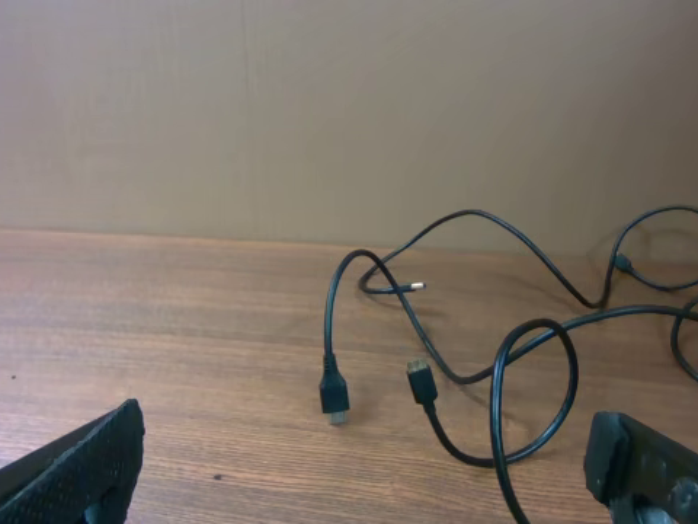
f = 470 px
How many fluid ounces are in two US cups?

Two US cups are 16 US fluid ounces.

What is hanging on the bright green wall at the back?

The wall at the back isn't bright green but plain beige, and nothing is hanging on it.

Okay, the surface at (345, 105) versus the surface at (119, 398): which one's closer to the camera?

The surface at (119, 398)

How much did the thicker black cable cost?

Can't tell from the photo

What's the distance from my viewpoint to the plain beige wall at (377, 101) (centimetres)? No need to be exact. Spell it out.

Fifty-five centimetres

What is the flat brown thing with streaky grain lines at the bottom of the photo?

A wood-grain tabletop

